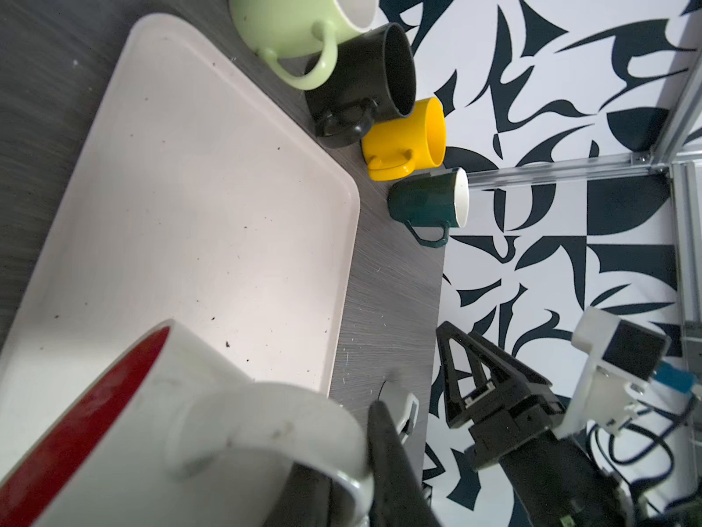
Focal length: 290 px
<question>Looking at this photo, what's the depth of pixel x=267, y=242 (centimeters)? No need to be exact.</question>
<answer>Approx. 28 cm</answer>
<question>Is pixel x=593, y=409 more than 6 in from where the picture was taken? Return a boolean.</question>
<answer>True</answer>
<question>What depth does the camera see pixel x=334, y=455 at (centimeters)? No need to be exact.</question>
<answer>Approx. 7 cm</answer>
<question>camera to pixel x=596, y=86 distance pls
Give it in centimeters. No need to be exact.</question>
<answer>Approx. 50 cm</answer>
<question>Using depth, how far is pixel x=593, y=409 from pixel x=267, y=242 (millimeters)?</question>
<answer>Approx. 282 mm</answer>
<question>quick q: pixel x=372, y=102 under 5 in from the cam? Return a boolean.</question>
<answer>False</answer>
